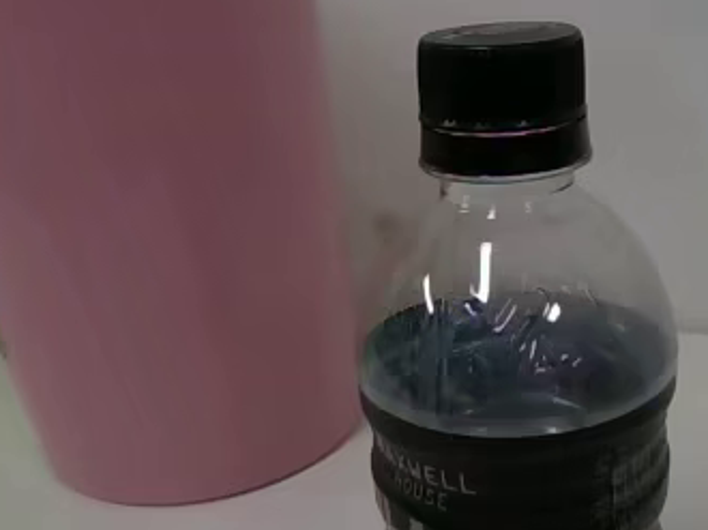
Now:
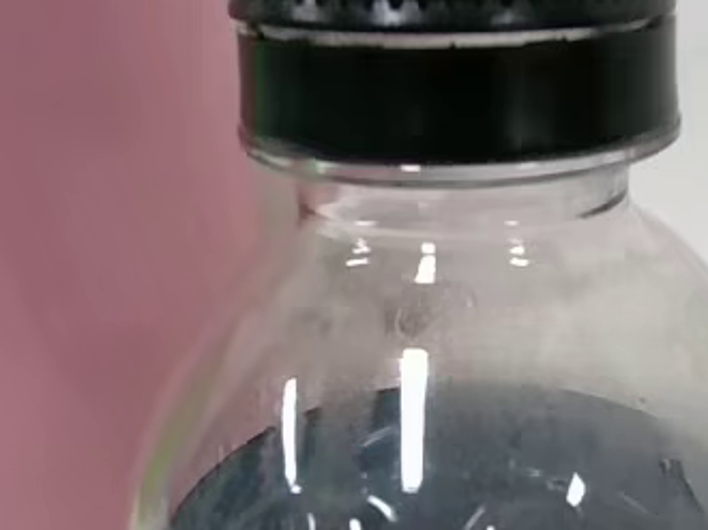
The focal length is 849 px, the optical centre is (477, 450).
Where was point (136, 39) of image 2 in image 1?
[275, 111]
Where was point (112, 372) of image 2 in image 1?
[248, 325]
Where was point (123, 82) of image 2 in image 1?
[267, 137]
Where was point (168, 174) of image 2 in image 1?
[289, 196]
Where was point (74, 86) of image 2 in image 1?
[239, 140]
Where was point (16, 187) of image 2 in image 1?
[201, 201]
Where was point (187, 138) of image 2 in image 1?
[302, 173]
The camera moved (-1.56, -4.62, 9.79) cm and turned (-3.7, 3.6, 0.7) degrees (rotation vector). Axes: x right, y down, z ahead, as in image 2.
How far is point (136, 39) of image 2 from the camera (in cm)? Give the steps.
Match in image 1: (275, 111)
Lens distortion: small
Corrected for the turn = (275, 111) rotated by (3.7, -3.6, -0.7) degrees = (206, 42)
Shift in x = 206 − 136 = 70 px
Pixels from centre = 206 − 477 = -271 px
Depth = (focal length × move right − pixels from centre × move ahead) ÷ shift = (849 × (-1.56) − (-271) × 9.79) ÷ 70 = (-1324.44 − (-2653.09)) ÷ 70 = 1328.65 ÷ 70 = 19.0 cm
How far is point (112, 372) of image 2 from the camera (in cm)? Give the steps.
Match in image 1: (248, 325)
Lens distortion: small
Corrected for the turn = (248, 325) rotated by (3.7, -3.6, -0.7) degrees = (185, 269)
Shift in y = 269 − 372 = -103 px
Pixels from centre = 269 − 450 = -181 px
Depth = (focal length × move down − pixels from centre × move ahead) ÷ shift = (849 × (-4.62) − (-181) × 9.79) ÷ (-103) = (-3922.38 − (-1771.99)) ÷ (-103) = -2150.39 ÷ (-103) = 20.9 cm
